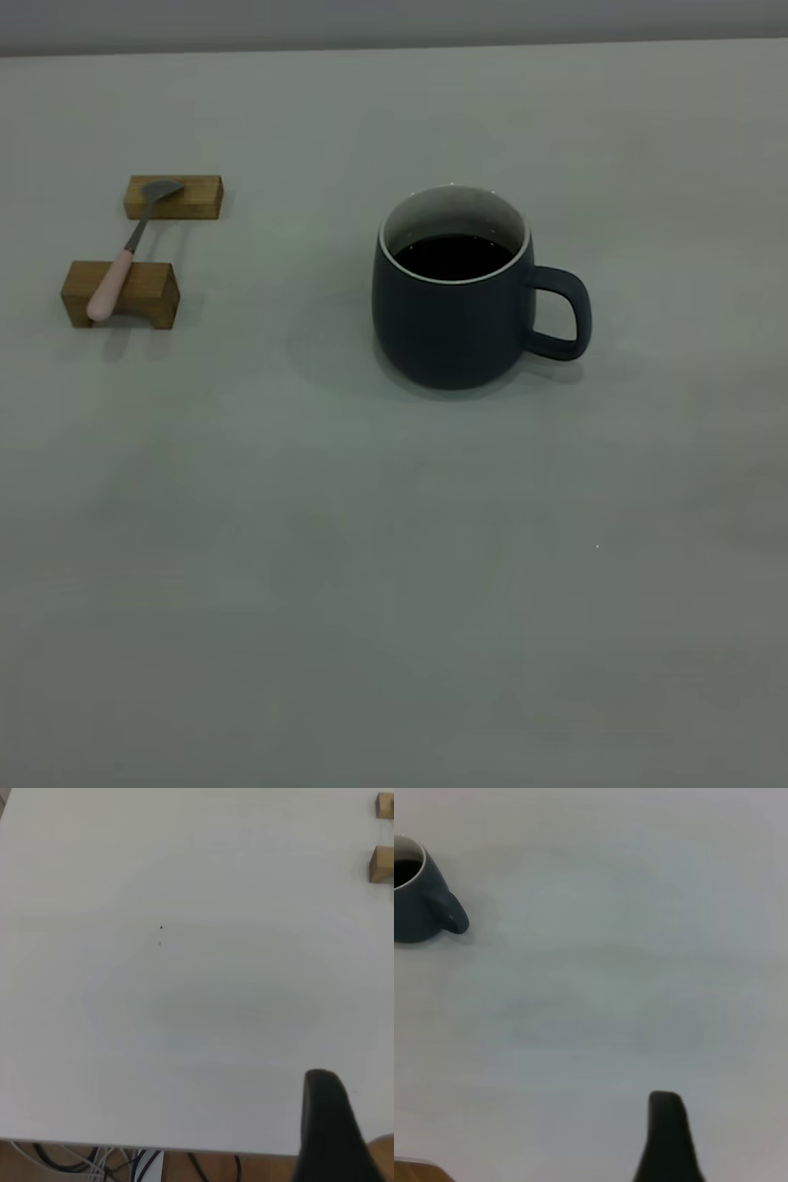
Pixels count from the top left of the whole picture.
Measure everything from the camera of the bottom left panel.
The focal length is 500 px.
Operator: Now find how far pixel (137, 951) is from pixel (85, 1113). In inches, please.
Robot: about 7.2 inches
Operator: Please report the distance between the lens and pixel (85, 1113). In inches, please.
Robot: about 19.2 inches
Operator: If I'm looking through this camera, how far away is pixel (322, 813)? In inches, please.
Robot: about 25.3 inches
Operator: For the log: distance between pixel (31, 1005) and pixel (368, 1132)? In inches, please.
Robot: about 14.3 inches
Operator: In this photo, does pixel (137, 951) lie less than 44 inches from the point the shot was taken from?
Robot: yes
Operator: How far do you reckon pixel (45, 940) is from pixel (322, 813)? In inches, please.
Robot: about 14.8 inches
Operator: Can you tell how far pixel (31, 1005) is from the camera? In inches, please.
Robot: about 21.5 inches
